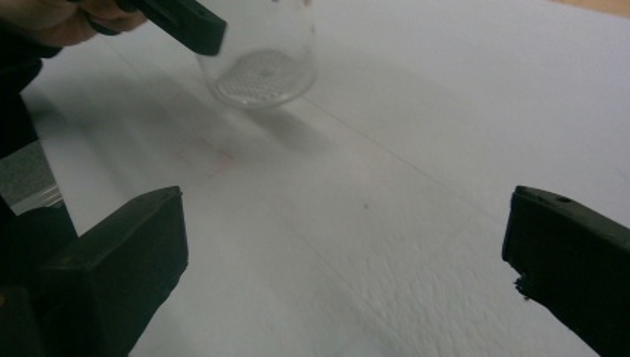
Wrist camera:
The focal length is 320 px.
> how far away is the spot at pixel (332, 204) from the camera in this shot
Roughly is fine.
214 mm
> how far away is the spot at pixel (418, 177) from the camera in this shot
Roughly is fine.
222 mm
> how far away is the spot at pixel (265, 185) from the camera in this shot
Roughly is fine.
230 mm
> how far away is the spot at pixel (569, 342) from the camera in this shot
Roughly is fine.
151 mm
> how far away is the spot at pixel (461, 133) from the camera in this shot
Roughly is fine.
244 mm
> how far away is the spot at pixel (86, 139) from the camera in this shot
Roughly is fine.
282 mm
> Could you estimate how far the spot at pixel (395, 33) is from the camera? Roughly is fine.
353 mm
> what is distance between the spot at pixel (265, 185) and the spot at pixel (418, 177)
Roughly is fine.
107 mm
